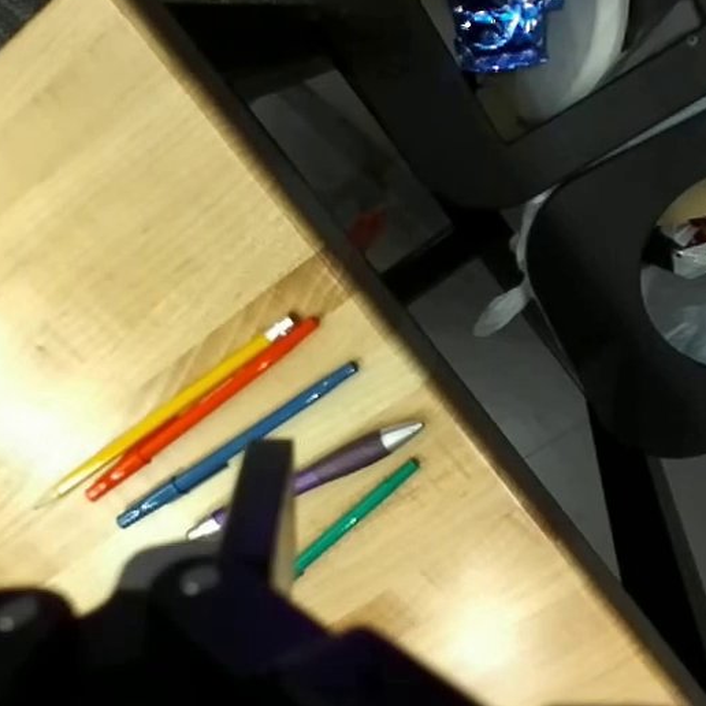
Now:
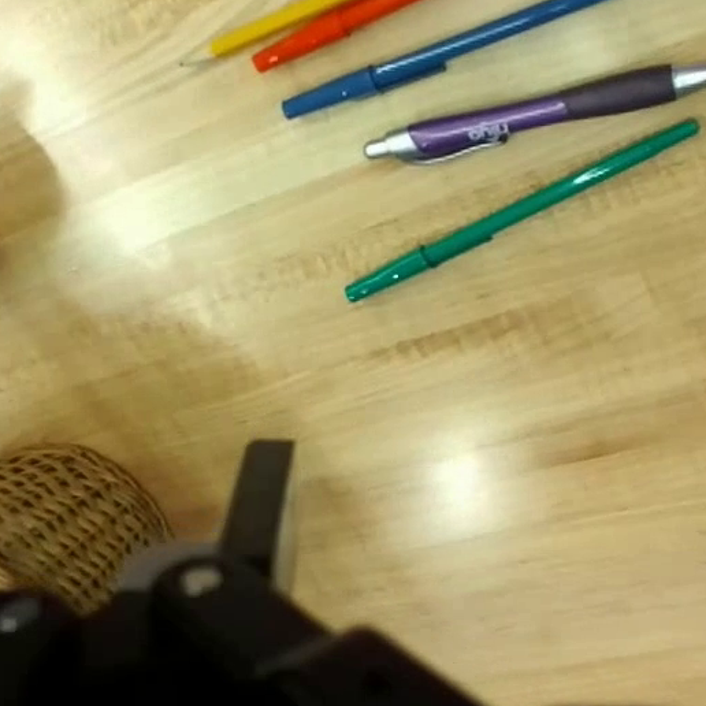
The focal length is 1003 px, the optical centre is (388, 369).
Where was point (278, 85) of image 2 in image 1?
[111, 505]
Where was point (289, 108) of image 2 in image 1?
[122, 521]
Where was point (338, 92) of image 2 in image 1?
[154, 502]
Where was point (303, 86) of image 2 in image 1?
[129, 503]
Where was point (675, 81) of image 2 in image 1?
[384, 442]
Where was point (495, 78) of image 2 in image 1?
hidden
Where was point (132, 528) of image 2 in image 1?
out of view
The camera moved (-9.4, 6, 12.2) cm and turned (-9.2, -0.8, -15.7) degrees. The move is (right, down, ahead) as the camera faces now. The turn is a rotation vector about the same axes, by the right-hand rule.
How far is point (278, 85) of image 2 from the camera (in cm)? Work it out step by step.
Same point in image 1: (111, 505)
Lens distortion: small
Without the rotation = (111, 505) rotated by (9.2, 0.8, 15.7) degrees = (122, 267)
Disparity in y = 267 − 85 = 182 px
Pixels from centre = 267 − 369 = -102 px
Depth = (focal length × move down − pixels from centre × move ahead) / disparity = (1003 × 6 − (-102) × 12.2) / 182 = (6018 − (-1244.4)) / 182 = 7262.4 / 182 = 39.9 cm
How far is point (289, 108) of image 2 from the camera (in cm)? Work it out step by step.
Same point in image 1: (122, 521)
Lens distortion: small
Without the rotation = (122, 521) rotated by (9.2, 0.8, 15.7) degrees = (129, 286)
Disparity in y = 286 − 108 = 178 px
Pixels from centre = 286 − 369 = -83 px
Depth = (focal length × move down − pixels from centre × move ahead) / disparity = (1003 × 6 − (-83) × 12.2) / 178 = (6018 − (-1012.6)) / 178 = 7030.6 / 178 = 39.5 cm
